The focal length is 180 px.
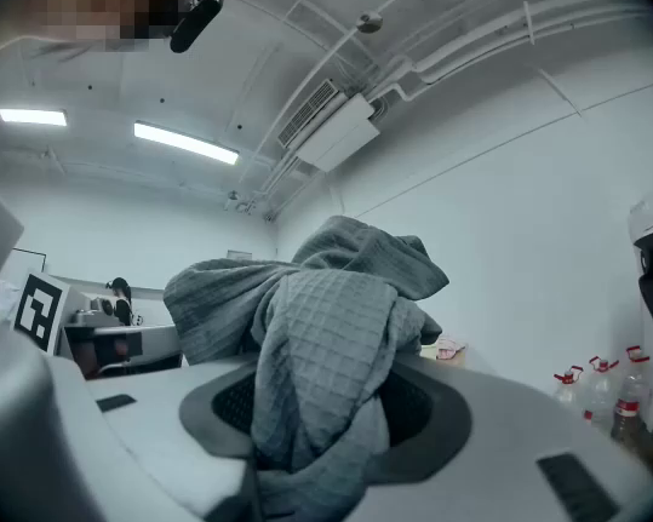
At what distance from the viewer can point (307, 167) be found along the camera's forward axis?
272.9 cm

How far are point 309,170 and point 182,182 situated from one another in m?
2.113

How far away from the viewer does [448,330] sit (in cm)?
128.4

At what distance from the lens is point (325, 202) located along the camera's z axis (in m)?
2.607

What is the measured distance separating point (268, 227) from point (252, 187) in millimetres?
923

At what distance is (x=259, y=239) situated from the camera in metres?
3.473

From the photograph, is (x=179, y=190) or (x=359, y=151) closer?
(x=359, y=151)

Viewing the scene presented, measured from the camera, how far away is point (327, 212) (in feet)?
8.367

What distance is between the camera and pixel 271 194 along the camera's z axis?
3006 millimetres

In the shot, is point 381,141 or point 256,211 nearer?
point 381,141

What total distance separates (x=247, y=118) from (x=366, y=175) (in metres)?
1.737

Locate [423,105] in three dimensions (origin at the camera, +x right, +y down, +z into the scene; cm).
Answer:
(110.0, -172.7, 153.0)

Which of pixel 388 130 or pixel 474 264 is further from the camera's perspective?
pixel 388 130

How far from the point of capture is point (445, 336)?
1.083 m

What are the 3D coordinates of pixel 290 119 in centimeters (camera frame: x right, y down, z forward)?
(-39.1, -154.0, 165.8)

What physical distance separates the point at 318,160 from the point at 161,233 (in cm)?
268.7

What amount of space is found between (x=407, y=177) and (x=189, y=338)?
80.23 inches

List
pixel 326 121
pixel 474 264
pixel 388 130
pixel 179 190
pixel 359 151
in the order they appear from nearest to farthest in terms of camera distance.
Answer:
1. pixel 474 264
2. pixel 326 121
3. pixel 388 130
4. pixel 359 151
5. pixel 179 190

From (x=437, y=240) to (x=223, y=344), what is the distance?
5.562 ft

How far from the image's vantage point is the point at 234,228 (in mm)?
3179

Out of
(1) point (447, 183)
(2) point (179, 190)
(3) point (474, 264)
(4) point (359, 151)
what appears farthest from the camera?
(2) point (179, 190)

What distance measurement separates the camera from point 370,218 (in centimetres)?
199.4

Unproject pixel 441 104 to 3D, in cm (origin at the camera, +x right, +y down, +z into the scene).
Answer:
(122.7, -163.3, 137.4)
